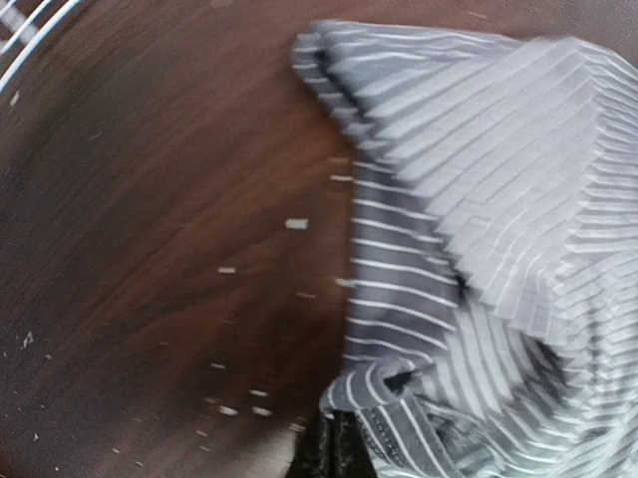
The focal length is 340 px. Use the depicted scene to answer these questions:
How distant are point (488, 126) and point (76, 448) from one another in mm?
214

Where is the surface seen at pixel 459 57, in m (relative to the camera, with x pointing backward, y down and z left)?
(-0.108, -0.073, -0.050)

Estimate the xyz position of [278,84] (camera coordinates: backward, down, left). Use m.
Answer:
(-0.109, -0.059, 0.018)

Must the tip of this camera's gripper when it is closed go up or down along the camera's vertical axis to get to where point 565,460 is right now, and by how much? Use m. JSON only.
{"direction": "down", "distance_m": 0.043}

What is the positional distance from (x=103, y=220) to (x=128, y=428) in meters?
0.08

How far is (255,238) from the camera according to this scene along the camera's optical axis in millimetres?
108

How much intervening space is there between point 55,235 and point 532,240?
0.18 metres

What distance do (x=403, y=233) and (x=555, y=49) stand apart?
122 millimetres

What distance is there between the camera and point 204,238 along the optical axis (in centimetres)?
10.7

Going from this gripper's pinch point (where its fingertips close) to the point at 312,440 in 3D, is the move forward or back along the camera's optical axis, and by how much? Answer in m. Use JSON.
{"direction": "back", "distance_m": 0.021}

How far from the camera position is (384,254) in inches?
4.24

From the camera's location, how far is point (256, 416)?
107 millimetres

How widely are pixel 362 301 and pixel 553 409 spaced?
91 millimetres

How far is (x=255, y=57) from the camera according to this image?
10.8 centimetres

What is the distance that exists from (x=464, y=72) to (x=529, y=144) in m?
0.04

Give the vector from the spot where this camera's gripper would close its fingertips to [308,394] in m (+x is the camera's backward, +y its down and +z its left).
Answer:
(-0.015, -0.002, 0.008)

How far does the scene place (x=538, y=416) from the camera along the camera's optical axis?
0.10m

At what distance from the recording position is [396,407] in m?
0.10

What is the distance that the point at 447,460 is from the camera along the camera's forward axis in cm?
10.1

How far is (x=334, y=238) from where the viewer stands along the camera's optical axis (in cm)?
11.0

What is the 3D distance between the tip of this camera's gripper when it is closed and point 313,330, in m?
0.03

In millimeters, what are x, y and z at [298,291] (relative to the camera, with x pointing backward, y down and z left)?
(-109, 14, 10)
